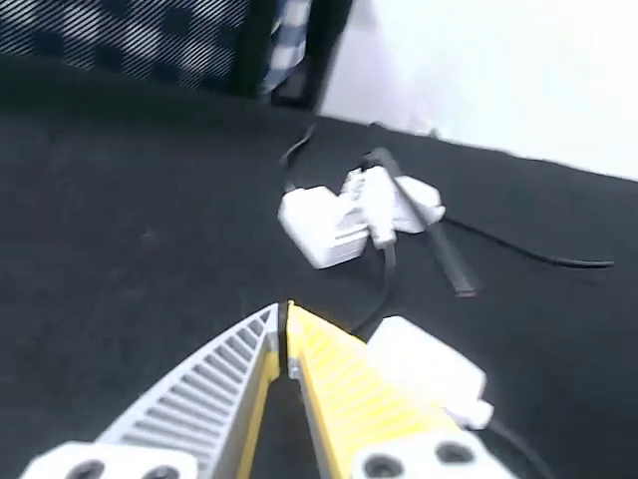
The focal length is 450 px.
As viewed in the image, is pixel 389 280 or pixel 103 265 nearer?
pixel 103 265

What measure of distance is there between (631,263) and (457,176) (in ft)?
0.481

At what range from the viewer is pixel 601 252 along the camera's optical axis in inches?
13.76

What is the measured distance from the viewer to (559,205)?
39.4cm

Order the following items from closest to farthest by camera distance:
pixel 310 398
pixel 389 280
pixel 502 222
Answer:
1. pixel 310 398
2. pixel 389 280
3. pixel 502 222

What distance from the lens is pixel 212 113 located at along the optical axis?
0.354 m

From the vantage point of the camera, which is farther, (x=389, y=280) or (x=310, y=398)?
(x=389, y=280)

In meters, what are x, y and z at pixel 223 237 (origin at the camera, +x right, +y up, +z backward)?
(-0.047, -0.001, -0.250)

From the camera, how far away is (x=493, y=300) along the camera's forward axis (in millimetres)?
271

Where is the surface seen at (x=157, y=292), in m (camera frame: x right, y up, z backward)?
(-0.070, -0.027, -0.210)

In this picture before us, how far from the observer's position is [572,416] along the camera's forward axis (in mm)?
223

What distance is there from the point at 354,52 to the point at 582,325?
1.672 metres

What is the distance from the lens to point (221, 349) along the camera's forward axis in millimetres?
111

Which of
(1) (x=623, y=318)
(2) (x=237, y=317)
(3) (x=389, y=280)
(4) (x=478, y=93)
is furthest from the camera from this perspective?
(4) (x=478, y=93)

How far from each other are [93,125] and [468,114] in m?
1.252

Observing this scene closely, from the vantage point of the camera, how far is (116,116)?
31.3cm

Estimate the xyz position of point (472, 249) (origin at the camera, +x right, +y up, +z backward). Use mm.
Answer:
(110, -10, -305)

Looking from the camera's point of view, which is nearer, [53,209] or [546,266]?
[53,209]

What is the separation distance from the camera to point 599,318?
285mm

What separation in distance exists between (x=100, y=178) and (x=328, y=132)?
19.1 cm

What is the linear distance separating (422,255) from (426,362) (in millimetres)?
102

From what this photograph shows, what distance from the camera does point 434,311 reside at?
0.822 feet

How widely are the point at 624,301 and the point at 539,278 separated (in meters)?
0.063
